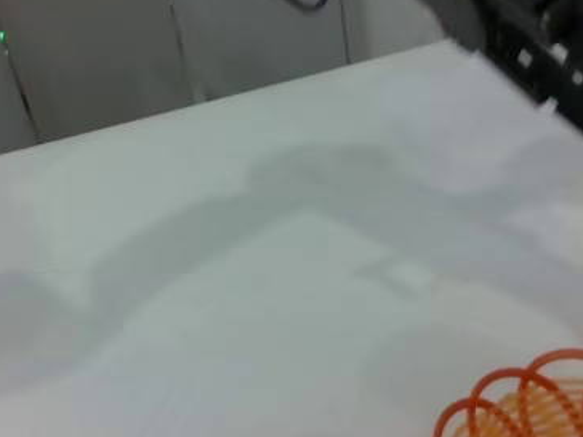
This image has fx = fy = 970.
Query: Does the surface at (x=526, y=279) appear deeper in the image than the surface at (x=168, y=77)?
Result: No.
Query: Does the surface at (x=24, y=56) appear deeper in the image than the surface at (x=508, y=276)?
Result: Yes.
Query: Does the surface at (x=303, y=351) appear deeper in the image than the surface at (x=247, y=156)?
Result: No.
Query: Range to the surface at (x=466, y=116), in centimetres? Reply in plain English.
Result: The camera is 68.5 cm from the surface at (x=466, y=116).
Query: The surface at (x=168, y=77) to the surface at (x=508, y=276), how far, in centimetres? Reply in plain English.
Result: ~142.8 cm
